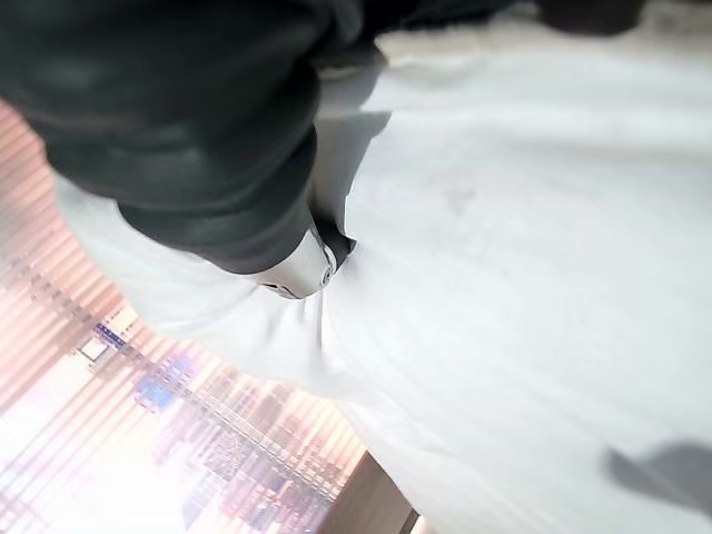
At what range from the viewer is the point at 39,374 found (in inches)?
29.76

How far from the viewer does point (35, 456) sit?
734 millimetres

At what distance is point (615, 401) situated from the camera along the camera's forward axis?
103mm

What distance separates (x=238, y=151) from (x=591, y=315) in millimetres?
98

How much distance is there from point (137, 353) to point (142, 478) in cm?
28.5

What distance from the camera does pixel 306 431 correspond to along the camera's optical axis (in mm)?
931

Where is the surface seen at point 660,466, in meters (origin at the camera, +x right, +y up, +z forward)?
(0.100, -0.058, 0.109)

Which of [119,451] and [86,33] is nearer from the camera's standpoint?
[86,33]

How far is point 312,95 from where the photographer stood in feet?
0.231

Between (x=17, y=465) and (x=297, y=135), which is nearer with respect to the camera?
(x=297, y=135)

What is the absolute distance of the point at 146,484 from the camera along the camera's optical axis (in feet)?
2.609

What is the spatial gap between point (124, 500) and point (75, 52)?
1.006 metres

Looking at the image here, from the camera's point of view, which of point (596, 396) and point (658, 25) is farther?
point (596, 396)

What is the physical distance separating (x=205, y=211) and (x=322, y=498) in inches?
40.61

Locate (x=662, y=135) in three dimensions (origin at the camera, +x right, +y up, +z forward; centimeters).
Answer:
(7.8, 3.6, 8.5)

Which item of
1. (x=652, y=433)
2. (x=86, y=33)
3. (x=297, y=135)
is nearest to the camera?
(x=86, y=33)

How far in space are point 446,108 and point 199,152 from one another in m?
0.061

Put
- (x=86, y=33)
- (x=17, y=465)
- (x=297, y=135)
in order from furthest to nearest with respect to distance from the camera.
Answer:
(x=17, y=465)
(x=297, y=135)
(x=86, y=33)

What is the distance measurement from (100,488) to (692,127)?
1045mm

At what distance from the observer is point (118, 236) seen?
11.1 centimetres

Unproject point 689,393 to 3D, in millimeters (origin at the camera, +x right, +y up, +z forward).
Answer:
(100, -32, 100)

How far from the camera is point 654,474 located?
0.361 ft

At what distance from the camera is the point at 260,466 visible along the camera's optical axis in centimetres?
88.0
